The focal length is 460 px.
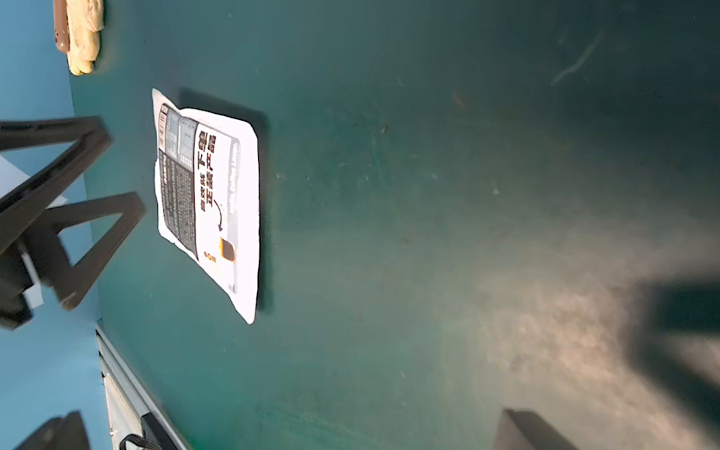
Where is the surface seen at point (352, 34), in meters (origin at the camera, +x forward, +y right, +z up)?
(0.155, -0.003, 0.062)

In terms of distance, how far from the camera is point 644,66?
103 mm

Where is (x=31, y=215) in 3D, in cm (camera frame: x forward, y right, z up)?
(18.8, -15.2, 0.4)

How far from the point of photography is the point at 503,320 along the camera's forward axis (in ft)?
0.450

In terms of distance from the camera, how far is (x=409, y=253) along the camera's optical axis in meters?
0.156

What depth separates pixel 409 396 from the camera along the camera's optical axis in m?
0.168

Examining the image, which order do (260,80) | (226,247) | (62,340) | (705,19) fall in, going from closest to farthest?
1. (705,19)
2. (260,80)
3. (226,247)
4. (62,340)

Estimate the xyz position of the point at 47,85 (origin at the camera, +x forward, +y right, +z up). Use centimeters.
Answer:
(47.8, -37.3, 15.6)

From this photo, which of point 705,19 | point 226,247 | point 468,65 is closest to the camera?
point 705,19

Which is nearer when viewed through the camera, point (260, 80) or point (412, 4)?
point (412, 4)

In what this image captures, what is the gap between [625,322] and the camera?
0.380 ft

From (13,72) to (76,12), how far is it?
0.169 metres

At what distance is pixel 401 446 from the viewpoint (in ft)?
0.577

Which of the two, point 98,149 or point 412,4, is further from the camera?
point 98,149

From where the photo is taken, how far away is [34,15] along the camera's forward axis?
1.507ft

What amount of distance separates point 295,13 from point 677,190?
13.2cm

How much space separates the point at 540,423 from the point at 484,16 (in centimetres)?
9.0

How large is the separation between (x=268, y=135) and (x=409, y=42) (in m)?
0.084

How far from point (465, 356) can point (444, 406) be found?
2.1cm

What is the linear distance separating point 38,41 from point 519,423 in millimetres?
599

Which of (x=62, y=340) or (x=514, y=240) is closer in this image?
(x=514, y=240)

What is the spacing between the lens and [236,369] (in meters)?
0.266

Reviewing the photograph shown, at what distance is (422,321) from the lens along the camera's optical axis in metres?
0.158
